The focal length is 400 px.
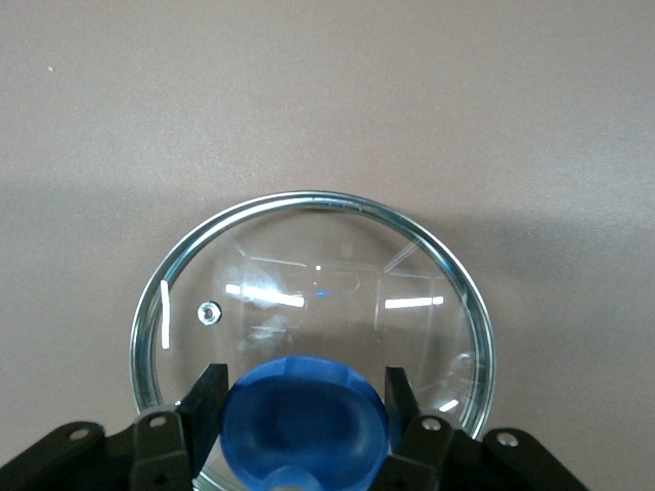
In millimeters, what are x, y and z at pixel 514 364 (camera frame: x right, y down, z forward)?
(99, 62, 212)

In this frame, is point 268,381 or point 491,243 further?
point 491,243

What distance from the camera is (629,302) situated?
20.6cm

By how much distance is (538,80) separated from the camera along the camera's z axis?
19.5 centimetres

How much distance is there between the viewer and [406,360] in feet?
0.666

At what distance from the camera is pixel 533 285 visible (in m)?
0.207

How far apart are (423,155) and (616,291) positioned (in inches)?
4.89

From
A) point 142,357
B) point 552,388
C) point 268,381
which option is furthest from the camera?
point 552,388

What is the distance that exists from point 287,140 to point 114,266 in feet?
0.378

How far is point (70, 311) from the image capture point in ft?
0.711

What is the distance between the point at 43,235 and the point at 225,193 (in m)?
0.103

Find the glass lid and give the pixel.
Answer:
[316, 297]

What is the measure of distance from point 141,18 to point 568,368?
0.287 m

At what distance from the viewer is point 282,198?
19.4cm

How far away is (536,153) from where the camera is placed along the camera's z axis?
19.9 centimetres

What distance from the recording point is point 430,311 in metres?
0.199

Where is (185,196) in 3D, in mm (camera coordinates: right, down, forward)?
(-76, -28, 207)
